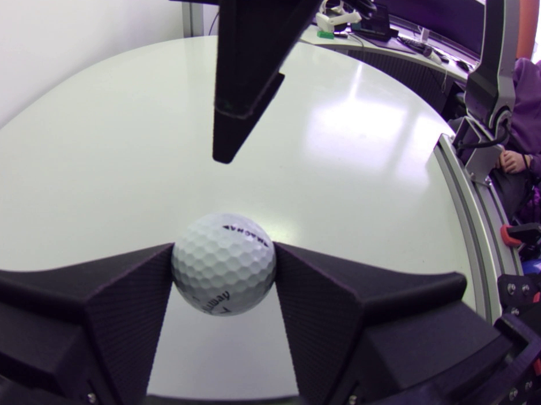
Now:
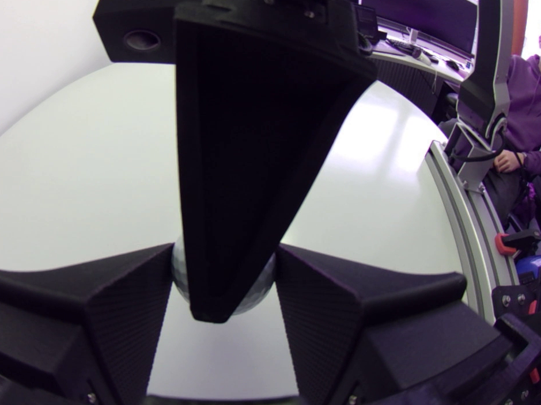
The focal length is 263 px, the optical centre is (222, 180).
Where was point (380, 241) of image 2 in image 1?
[388, 231]
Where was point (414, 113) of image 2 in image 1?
[424, 109]
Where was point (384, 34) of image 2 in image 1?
[396, 32]
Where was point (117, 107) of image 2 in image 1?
[131, 95]
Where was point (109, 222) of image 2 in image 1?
[122, 205]
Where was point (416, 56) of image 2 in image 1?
[427, 55]
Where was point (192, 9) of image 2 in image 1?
out of view
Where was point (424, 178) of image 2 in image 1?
[432, 169]
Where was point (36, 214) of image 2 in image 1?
[49, 197]
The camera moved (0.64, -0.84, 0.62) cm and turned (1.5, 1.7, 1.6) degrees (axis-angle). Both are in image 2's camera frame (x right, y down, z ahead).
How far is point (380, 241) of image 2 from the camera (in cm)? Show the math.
Match in image 1: (388, 231)
Lens distortion: too large to triangulate
Depth by eye ≈ 24.7 cm
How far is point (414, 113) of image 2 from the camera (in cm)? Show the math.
Match in image 1: (424, 109)
Lens distortion: too large to triangulate
Depth by eye ≈ 47.9 cm
